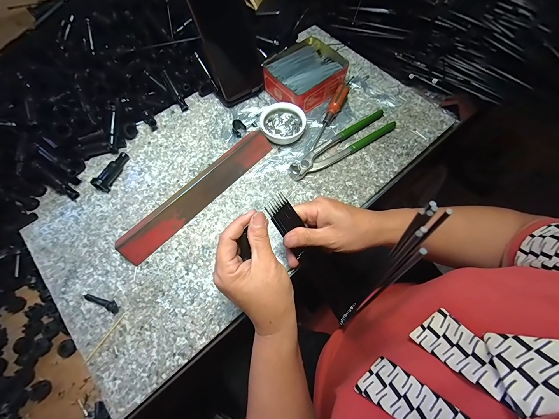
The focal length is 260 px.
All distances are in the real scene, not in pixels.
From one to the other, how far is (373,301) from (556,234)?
8.31 inches

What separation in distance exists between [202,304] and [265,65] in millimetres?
394

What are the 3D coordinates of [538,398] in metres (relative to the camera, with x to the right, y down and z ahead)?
(0.143, 0.104, 0.141)

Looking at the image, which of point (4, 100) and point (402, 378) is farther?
point (4, 100)

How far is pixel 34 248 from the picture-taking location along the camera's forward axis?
1.161ft

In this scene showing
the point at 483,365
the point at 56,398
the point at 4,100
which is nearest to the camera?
the point at 483,365

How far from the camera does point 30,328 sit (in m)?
0.326

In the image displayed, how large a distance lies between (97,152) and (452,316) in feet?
1.690

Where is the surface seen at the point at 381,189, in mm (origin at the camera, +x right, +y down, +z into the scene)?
(154, -31, 389)

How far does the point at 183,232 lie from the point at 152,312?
0.107 m

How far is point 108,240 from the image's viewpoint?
357 millimetres

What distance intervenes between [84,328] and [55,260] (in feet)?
0.351

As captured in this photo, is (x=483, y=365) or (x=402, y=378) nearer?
(x=483, y=365)

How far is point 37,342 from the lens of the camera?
322 mm

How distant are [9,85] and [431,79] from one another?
0.699 metres

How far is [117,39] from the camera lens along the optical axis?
41.2 centimetres

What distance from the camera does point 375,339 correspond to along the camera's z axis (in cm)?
29.6

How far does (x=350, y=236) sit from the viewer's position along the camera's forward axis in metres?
0.282

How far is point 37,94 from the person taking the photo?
1.245 feet

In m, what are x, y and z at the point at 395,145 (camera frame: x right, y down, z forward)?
(0.191, -0.106, 0.424)

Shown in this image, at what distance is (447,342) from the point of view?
0.716ft

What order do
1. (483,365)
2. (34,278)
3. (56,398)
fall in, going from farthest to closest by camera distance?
1. (34,278)
2. (56,398)
3. (483,365)
